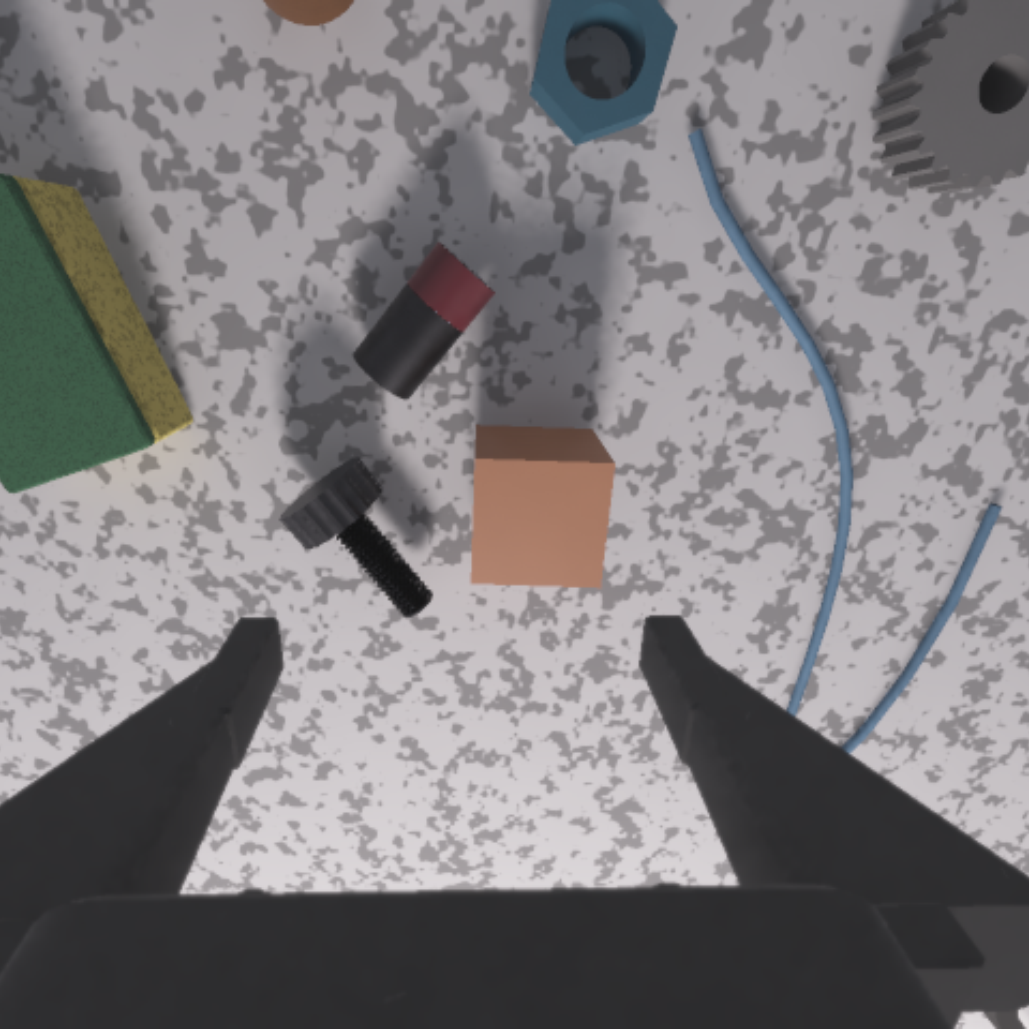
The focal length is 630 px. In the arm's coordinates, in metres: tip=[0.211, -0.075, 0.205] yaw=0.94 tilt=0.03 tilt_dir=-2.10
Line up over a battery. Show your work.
Battery: pixel (423, 322)
Going straight down, the gripper lands at: (473, 436)
Error right in the image ≈ -0.016 m
Error up in the image ≈ 0.046 m
Image right, in the arm's axes = (cos(yaw), sin(yaw)) = (cos(0.94), sin(0.94)) = (0.590, 0.808)
Image up, in the arm's axes = (-sin(yaw), cos(yaw)) = (-0.808, 0.590)
Move = error right × image right + error up × image up = -0.016 × (0.590, 0.808) + 0.046 × (-0.808, 0.590) = (-0.047, 0.014) m
Goal = tip + move = (0.211, -0.075) + (-0.047, 0.014) = (0.164, -0.061) m
Length of the move = √((-0.047)² + 0.014²) = 0.049 m
Lined up before moving (within 0.02 m)? 0.049 ≥ 0.02, so no
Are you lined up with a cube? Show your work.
Cube: pixel (541, 506)
Going straight down, the gripper lands at: (473, 436)
Error right in the image ≈ 0.024 m
Error up in the image ≈ -0.012 m
Image right, in the arm's axes = (cos(yaw), sin(yaw)) = (cos(0.94), sin(0.94)) = (0.590, 0.808)
Image up, in the arm's axes = (-sin(yaw), cos(yaw)) = (-0.808, 0.590)
Move = error right × image right + error up × image up = 0.024 × (0.590, 0.808) + (-0.012) × (-0.808, 0.590) = (0.024, 0.012) m
Goal = tip + move = (0.211, -0.075) + (0.024, 0.012) = (0.235, -0.063) m
Length of the move = √(0.024² + 0.012²) = 0.027 m
Lined up (within 0.02 m)? 0.027 ≥ 0.02, so no
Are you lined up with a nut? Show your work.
Nut: pixel (644, 52)
Going straight down, the gripper lands at: (473, 436)
Error right in the image ≈ 0.052 m
Error up in the image ≈ 0.125 m
Image right, in the arm's axes = (cos(yaw), sin(yaw)) = (cos(0.94), sin(0.94)) = (0.590, 0.808)
Image up, in the arm's axes = (-sin(yaw), cos(yaw)) = (-0.808, 0.590)
Move = error right × image right + error up × image up = 0.052 × (0.590, 0.808) + 0.125 × (-0.808, 0.590) = (-0.070, 0.116) m
Goal = tip + move = (0.211, -0.075) + (-0.070, 0.116) = (0.141, 0.041) m
Length of the move = √((-0.070)² + 0.116²) = 0.135 m
Lined up (within 0.02 m)? 0.135 ≥ 0.02, so no
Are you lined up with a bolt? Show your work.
Bolt: pixel (359, 537)
Going straight down, the gripper lands at: (473, 436)
Error right in the image ≈ -0.044 m
Error up in the image ≈ -0.035 m
Image right, in the arm's axes = (cos(yaw), sin(yaw)) = (cos(0.94), sin(0.94)) = (0.590, 0.808)
Image up, in the arm's axes = (-sin(yaw), cos(yaw)) = (-0.808, 0.590)
Move = error right × image right + error up × image up = -0.044 × (0.590, 0.808) + (-0.035) × (-0.808, 0.590) = (0.002, -0.056) m
Goal = tip + move = (0.211, -0.075) + (0.002, -0.056) = (0.213, -0.131) m
Length of the move = √(0.002² + (-0.056)²) = 0.056 m
Lined up (within 0.02 m)? 0.056 ≥ 0.02, so no
